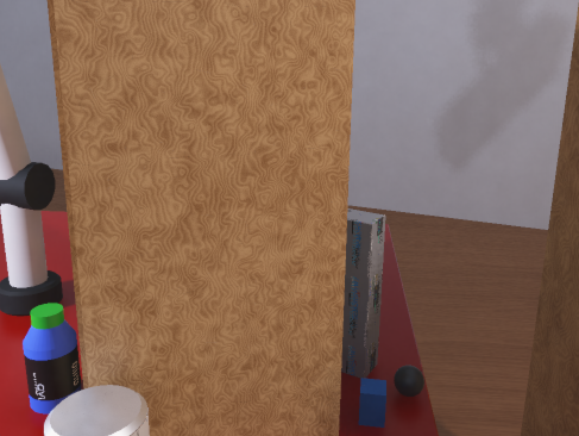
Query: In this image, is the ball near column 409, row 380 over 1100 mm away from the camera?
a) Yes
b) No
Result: b
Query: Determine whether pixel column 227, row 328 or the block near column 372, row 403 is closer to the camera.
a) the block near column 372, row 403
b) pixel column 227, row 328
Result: b
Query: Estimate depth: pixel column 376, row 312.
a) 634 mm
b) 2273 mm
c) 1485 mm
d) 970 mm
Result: a
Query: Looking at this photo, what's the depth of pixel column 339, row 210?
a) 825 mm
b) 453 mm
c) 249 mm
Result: b
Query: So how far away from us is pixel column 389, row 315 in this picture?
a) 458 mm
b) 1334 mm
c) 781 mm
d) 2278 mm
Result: c
